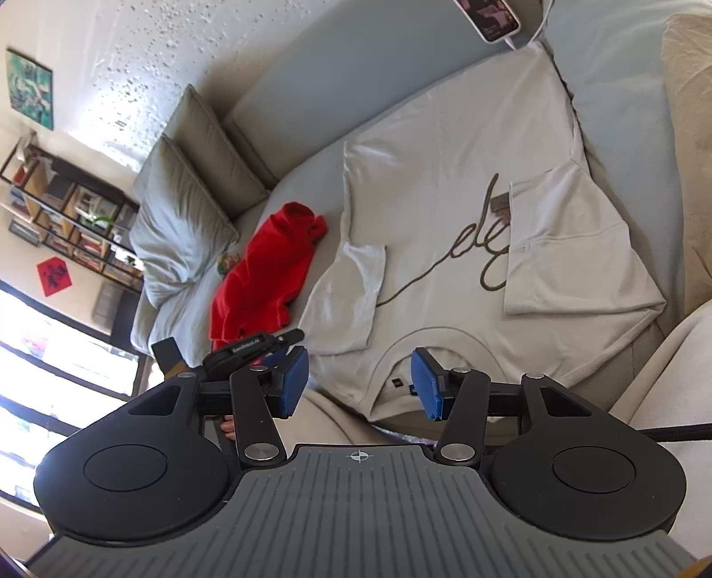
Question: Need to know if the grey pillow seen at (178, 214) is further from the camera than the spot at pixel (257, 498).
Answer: yes

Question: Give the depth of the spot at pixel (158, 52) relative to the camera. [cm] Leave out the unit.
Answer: 71.4

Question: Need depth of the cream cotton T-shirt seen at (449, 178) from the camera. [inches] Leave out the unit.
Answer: 16.5

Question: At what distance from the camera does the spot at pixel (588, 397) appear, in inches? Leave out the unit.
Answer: 8.2

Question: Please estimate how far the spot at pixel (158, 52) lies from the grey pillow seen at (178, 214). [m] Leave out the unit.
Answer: 0.566

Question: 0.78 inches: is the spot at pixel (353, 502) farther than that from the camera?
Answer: yes

